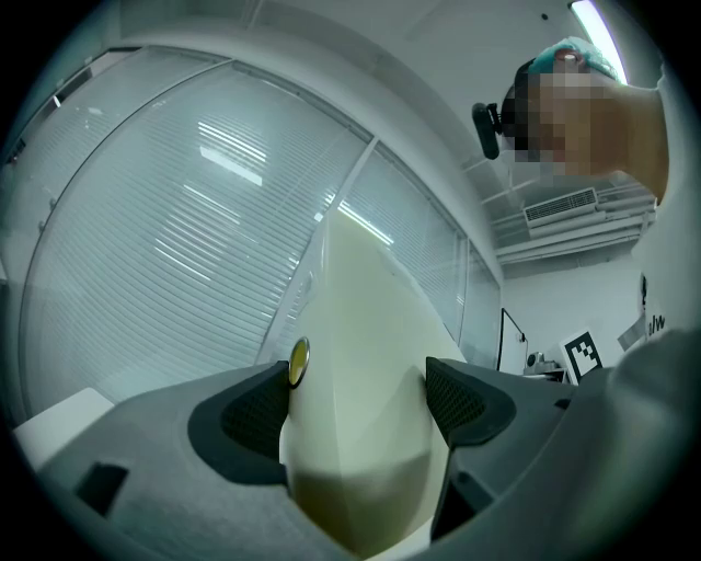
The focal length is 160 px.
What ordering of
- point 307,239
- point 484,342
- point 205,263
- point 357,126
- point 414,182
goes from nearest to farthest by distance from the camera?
point 205,263, point 307,239, point 357,126, point 414,182, point 484,342

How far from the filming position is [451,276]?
1.064 meters

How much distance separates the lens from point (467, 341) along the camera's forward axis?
1.081 m

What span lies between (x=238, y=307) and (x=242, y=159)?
0.531m

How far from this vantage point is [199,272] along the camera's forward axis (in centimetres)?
37.6

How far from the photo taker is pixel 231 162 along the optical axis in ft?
1.448

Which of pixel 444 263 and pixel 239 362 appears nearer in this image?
pixel 239 362

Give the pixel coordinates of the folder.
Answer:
(360, 361)

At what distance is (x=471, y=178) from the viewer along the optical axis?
5.553 ft

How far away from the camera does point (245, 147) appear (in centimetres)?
46.9

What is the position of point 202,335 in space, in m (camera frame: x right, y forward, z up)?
(-0.425, 0.357, -0.161)

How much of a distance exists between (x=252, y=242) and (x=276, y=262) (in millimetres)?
99

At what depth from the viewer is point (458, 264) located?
1.144m

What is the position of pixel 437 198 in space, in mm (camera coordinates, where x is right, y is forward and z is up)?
(633, 1086, 601)

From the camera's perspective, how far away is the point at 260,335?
445 mm

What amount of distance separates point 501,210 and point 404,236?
88.72 inches

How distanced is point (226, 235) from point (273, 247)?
15.3cm
